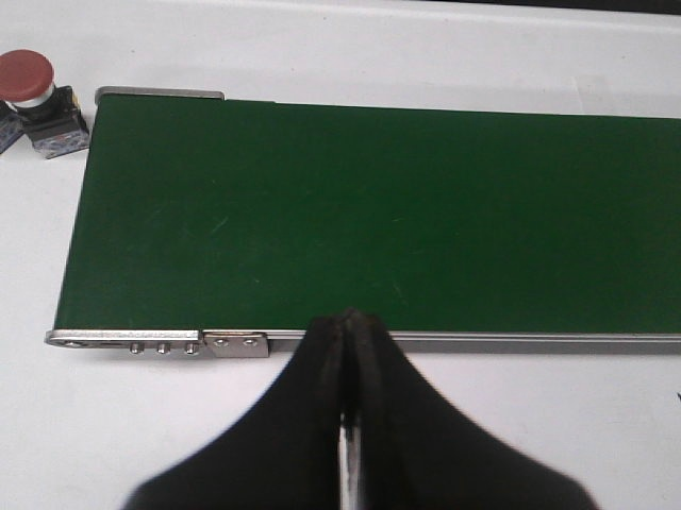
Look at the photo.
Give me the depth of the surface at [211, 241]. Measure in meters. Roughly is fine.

Close to 0.30 meters.

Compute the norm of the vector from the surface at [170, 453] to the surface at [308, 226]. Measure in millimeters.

Best guess: 161 millimeters.

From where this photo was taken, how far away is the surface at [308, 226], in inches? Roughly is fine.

It's 12 inches away.

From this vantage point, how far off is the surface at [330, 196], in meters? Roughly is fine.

It's roughly 0.32 meters from the lens.

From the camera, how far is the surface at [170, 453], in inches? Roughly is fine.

Somewhere near 13 inches.

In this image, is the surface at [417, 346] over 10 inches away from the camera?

Yes.

